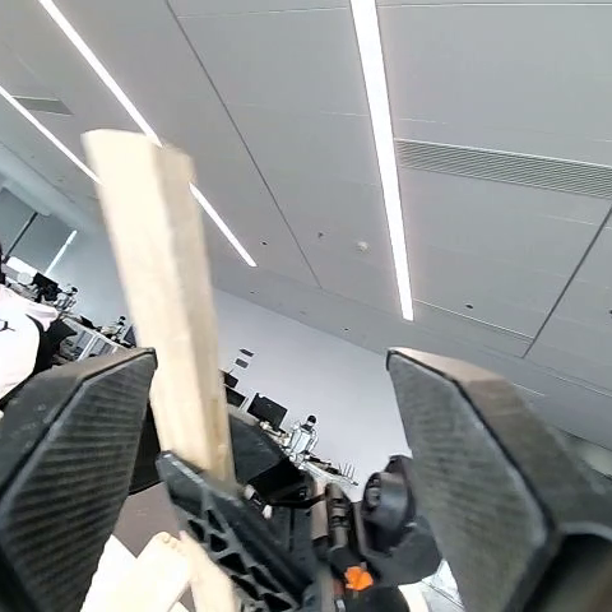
(1) wondering how long the leg is
Solution: I'd say 12 cm.
(2) Before I do anything, I need to know how wide the leg is.
Solution: 3 cm wide.
(3) In this picture, how far from the camera is the leg?
Solution: I'd estimate 13 cm.
